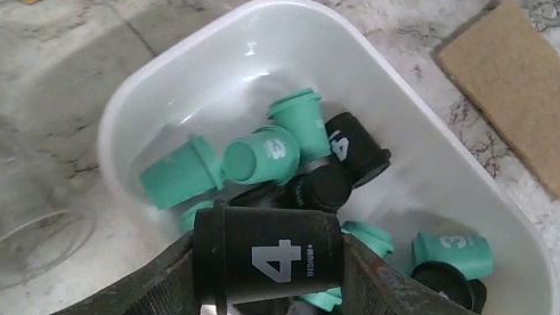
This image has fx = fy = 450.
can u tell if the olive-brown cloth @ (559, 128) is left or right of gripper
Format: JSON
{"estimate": "right"}
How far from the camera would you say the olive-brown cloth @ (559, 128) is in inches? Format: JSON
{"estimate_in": 13.8}
